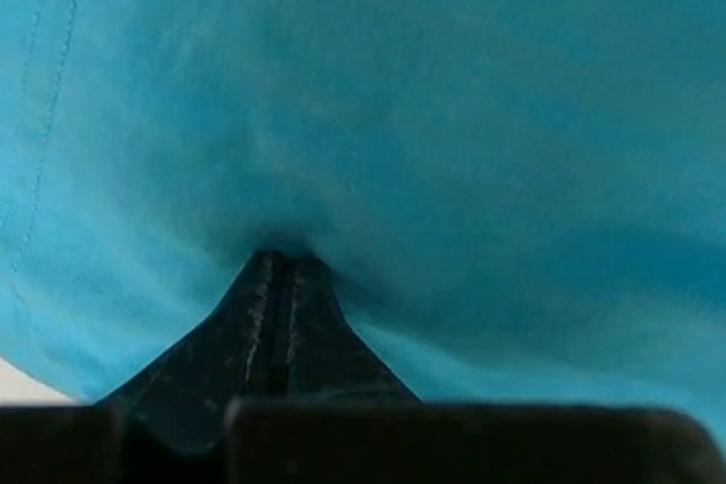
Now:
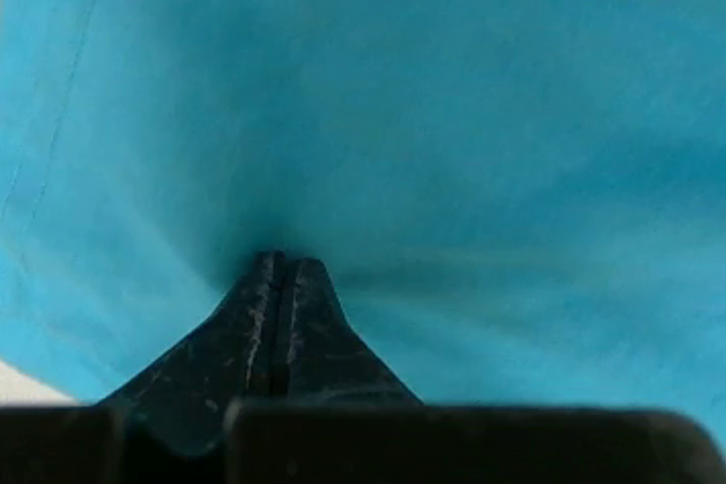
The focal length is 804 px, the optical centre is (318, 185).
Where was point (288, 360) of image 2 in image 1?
on the gripper
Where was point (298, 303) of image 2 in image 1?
on the gripper
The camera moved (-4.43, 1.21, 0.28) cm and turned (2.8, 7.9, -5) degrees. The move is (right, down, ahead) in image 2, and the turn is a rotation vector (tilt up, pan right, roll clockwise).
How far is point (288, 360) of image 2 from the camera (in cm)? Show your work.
In image 1: it moves with the camera, so can't triangulate
Estimated depth ~ 9.4 cm
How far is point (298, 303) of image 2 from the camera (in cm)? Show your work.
In image 1: it moves with the camera, so can't triangulate
Estimated depth ~ 11.6 cm
